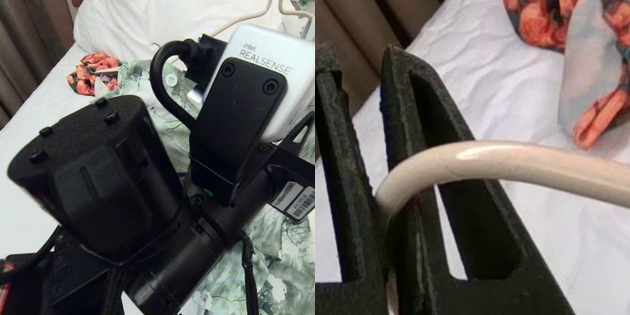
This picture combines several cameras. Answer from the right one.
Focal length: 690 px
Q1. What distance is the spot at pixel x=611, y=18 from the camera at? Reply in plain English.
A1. Looking through the camera, the spot at pixel x=611, y=18 is about 0.905 m away.

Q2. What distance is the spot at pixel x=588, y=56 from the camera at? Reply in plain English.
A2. Looking through the camera, the spot at pixel x=588, y=56 is about 0.880 m away.

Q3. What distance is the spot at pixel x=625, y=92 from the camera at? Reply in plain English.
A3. Looking through the camera, the spot at pixel x=625, y=92 is about 0.817 m away.

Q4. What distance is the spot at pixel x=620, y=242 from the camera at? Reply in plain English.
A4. Looking through the camera, the spot at pixel x=620, y=242 is about 0.743 m away.

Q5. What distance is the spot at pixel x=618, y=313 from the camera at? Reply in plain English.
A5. Looking through the camera, the spot at pixel x=618, y=313 is about 0.697 m away.

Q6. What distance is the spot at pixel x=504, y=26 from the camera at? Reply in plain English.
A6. Looking through the camera, the spot at pixel x=504, y=26 is about 1.050 m away.

